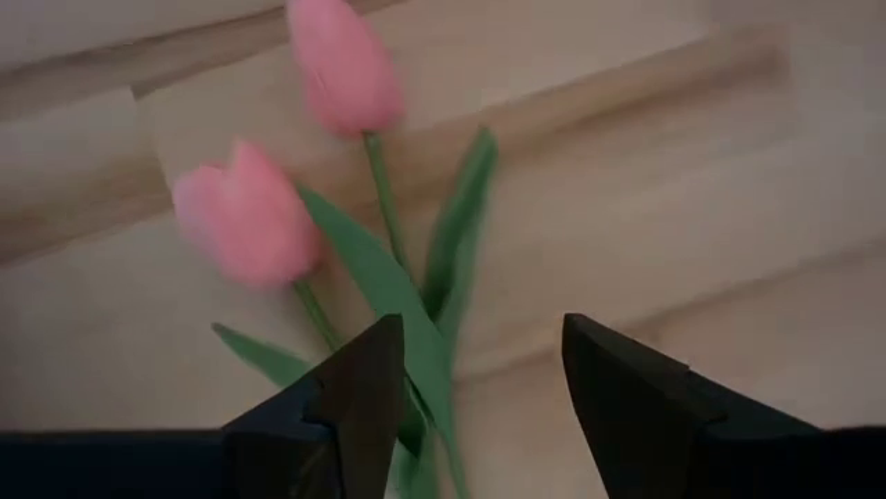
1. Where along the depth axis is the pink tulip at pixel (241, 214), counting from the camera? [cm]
13.9 centimetres
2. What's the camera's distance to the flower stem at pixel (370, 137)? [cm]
16.0 centimetres
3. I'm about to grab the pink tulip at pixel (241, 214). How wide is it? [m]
0.033 metres
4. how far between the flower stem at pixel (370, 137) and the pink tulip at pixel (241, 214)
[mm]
51 millimetres
